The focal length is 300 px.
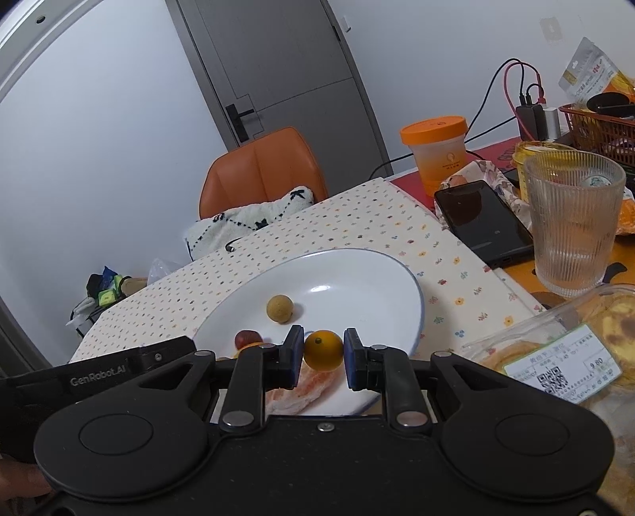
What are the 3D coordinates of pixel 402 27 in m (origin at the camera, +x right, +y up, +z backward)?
(0.303, 0.939, -0.884)

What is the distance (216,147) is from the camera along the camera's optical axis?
5.153 feet

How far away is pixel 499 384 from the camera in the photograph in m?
0.066

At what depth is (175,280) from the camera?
1.759 feet

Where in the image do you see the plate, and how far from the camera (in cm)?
[357,254], 28.0 cm

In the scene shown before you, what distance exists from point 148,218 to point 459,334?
1.927 meters

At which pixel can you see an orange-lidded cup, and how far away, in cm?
[437, 151], 37.3 cm

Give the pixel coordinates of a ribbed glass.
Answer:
[572,230]

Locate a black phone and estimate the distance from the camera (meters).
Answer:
(480, 222), 0.287 meters

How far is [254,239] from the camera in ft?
1.789

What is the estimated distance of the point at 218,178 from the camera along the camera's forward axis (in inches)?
39.04

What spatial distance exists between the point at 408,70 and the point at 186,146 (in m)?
1.280

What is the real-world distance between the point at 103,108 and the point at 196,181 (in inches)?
33.37

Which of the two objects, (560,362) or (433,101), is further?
(433,101)

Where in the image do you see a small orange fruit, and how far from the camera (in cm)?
(324, 350), 12.5 cm

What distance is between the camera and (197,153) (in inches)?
61.24

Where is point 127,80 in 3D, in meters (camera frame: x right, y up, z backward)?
(-1.215, 1.105, -1.240)

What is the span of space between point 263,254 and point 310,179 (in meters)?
0.461

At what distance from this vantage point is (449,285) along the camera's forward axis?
247mm

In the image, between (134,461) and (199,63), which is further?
(199,63)

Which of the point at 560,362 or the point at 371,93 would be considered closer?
the point at 560,362

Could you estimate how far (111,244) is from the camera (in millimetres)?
1633
